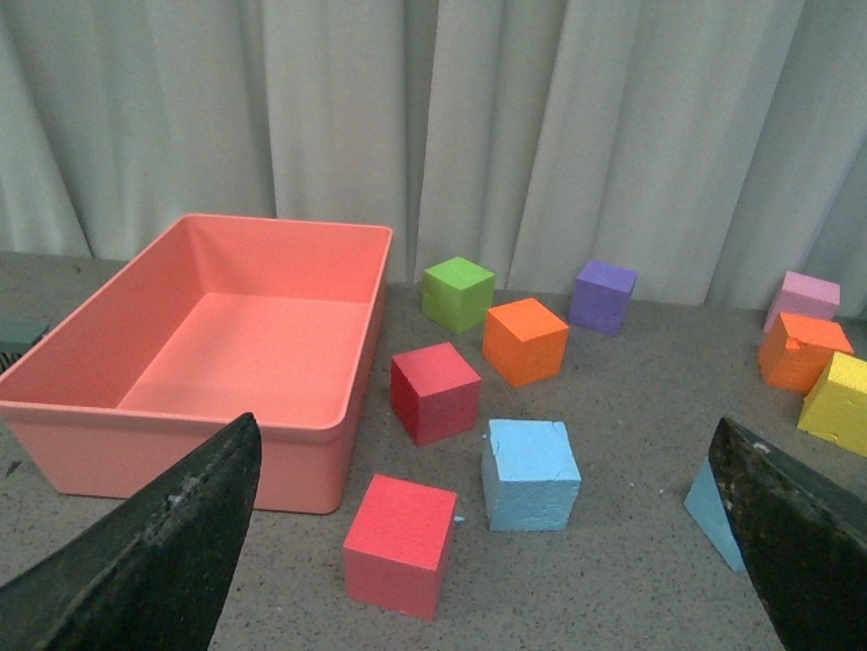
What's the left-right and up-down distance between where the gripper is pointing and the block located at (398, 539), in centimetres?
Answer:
I'd say 3.1 cm to the left and 21.1 cm down.
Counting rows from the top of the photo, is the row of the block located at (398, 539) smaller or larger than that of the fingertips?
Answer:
The row number is larger for the block located at (398, 539).
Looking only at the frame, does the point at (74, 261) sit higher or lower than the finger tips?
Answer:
The point at (74, 261) is higher in the frame.
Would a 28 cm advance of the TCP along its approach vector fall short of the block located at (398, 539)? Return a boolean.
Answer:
false
